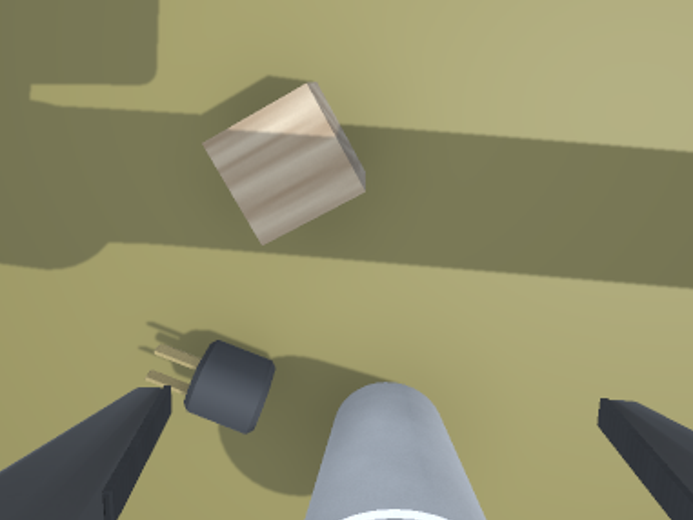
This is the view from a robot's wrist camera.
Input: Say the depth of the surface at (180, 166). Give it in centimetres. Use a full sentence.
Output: Looking through the camera, the surface at (180, 166) is about 23.2 cm away.
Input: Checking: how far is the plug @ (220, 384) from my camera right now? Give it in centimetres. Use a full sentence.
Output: From where the picture was taken, the plug @ (220, 384) is about 22.5 cm away.
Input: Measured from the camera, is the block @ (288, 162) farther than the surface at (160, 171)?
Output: No.
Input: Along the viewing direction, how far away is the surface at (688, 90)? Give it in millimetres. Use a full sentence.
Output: Seen from the camera, the surface at (688, 90) lies at a depth of 217 mm.
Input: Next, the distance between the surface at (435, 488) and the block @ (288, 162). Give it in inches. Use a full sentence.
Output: The surface at (435, 488) and the block @ (288, 162) are 4.5 in apart.
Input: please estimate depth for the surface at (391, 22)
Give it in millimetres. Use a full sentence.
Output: The camera is separated from the surface at (391, 22) by 212 mm.
